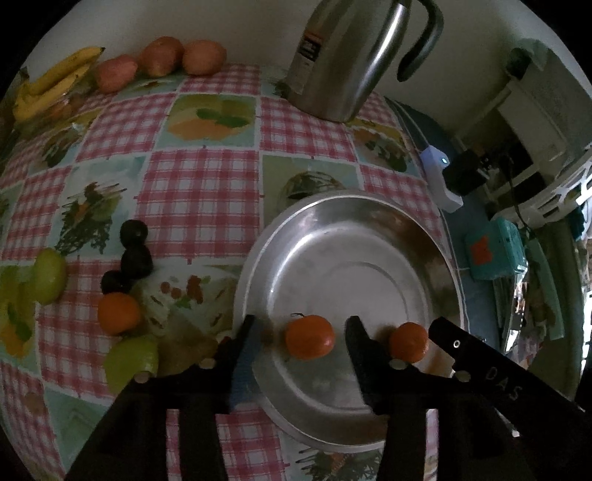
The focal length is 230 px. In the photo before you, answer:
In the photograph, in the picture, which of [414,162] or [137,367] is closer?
[137,367]

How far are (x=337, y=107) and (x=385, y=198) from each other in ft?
0.54

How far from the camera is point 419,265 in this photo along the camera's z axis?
0.763 feet

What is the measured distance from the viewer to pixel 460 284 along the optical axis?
0.26 metres

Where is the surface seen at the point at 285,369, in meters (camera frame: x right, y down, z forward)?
(-0.012, 0.087, 0.166)

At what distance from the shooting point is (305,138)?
0.25 meters

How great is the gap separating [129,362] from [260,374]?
93mm

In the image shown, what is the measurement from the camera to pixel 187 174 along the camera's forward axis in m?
0.20

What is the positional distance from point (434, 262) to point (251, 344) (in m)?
0.22

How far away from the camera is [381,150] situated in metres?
0.29

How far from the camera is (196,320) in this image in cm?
16.2

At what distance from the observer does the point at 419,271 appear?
0.765ft

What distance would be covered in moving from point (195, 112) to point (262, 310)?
253 mm

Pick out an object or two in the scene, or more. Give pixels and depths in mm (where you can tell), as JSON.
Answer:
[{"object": "round steel plate", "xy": [370, 229], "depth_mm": 228}, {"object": "steel kettle", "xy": [344, 59]}, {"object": "orange", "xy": [309, 337], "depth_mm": 152}]

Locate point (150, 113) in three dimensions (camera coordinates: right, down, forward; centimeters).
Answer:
(-19.5, -19.1, 20.2)

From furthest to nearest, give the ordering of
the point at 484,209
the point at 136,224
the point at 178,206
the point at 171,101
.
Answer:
1. the point at 484,209
2. the point at 171,101
3. the point at 178,206
4. the point at 136,224

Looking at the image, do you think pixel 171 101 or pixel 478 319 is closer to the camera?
pixel 171 101

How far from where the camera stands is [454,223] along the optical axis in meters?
0.30
